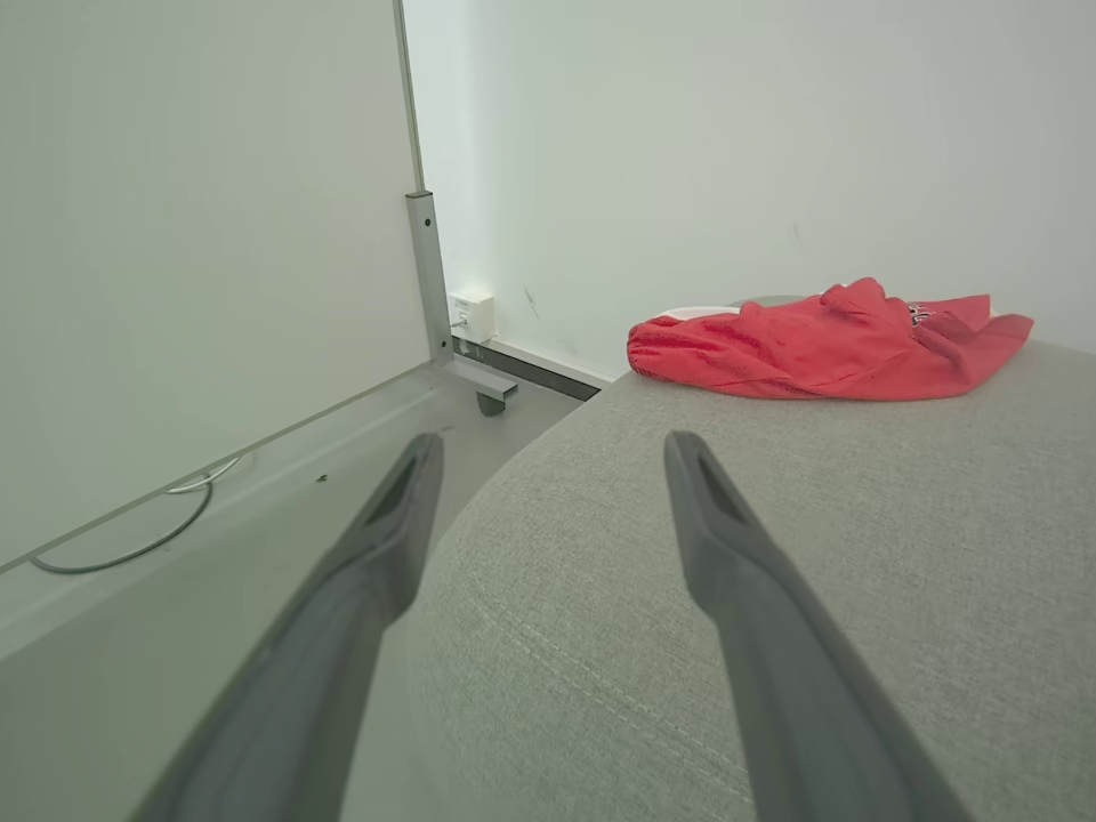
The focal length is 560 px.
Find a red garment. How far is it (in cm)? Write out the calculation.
Pixel: (853, 344)
Endpoints: (629, 334), (1023, 342)
Apparent size = √((1023 − 629)² + (342 − 334)²) = 394 px
Real size ≈ 30.1 cm
Distance = focal length × real size / apparent size = 560 × 30.1 / 394 = 42.8 cm
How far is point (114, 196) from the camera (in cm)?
62.2
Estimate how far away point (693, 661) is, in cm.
24.6
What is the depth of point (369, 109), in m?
0.808
